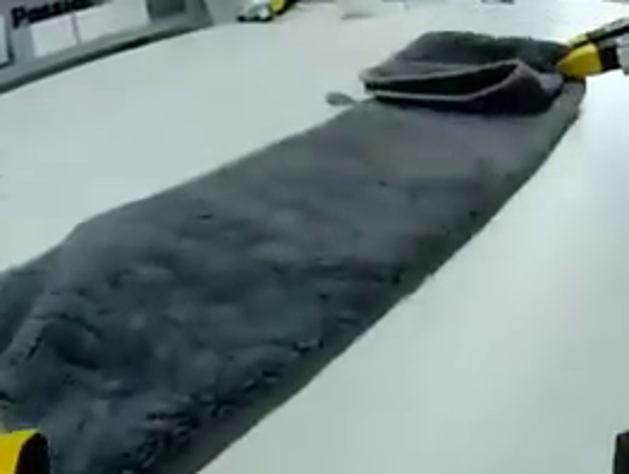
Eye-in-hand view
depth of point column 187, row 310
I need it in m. 0.196 metres.
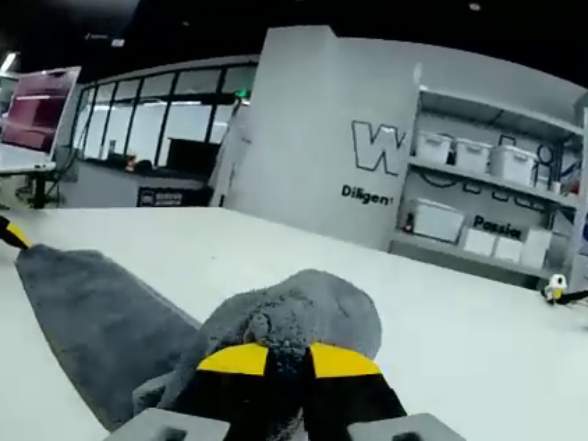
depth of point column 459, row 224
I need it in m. 2.073 metres.
